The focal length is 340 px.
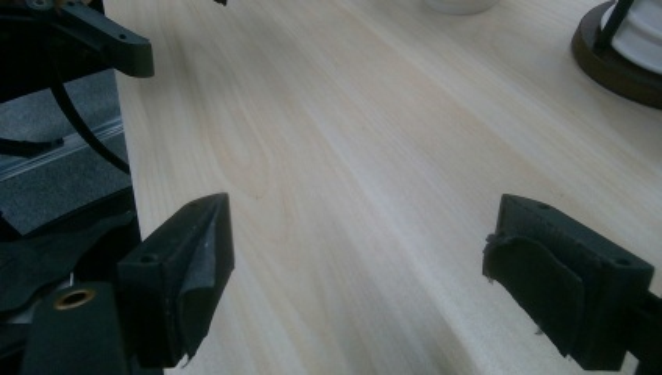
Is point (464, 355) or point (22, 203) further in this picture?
point (22, 203)

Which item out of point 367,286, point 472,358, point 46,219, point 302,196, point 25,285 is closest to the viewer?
point 472,358

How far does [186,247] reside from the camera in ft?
0.232

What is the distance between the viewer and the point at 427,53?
23.3cm

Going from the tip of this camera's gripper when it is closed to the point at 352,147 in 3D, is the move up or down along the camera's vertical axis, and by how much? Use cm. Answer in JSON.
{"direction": "up", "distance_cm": 2.9}

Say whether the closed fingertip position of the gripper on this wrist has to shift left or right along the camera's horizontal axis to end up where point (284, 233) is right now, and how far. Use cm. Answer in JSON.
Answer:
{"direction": "left", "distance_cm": 3.0}

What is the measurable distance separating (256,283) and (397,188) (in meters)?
0.080

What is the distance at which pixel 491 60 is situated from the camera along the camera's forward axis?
0.221 m

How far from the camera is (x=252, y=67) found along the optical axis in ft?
0.806

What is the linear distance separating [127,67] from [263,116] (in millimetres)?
76

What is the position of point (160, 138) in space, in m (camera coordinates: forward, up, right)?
(0.211, 0.031, -0.106)

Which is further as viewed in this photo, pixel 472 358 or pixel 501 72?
pixel 501 72

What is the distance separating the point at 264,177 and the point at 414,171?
0.079 metres

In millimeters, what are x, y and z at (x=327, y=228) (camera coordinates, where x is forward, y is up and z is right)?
(160, -20, -2)

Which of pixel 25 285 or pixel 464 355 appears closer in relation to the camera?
pixel 464 355

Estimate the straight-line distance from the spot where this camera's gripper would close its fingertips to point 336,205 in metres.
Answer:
0.055

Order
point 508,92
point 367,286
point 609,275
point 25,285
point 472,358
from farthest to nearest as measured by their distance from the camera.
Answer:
1. point 25,285
2. point 508,92
3. point 367,286
4. point 472,358
5. point 609,275

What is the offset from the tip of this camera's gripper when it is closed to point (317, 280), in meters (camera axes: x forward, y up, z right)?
(0.033, -0.033, -0.014)

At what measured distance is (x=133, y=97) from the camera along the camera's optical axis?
0.239 meters

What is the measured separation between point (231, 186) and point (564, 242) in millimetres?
151

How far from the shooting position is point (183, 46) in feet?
0.899

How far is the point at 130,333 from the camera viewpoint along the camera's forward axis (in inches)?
2.45

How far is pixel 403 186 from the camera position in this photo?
169 mm

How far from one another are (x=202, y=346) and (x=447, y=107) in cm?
17.5

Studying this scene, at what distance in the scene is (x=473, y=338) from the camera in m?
0.125

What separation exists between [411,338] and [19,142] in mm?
1404

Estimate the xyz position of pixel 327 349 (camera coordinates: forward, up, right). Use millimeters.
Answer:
(128, -61, -1)
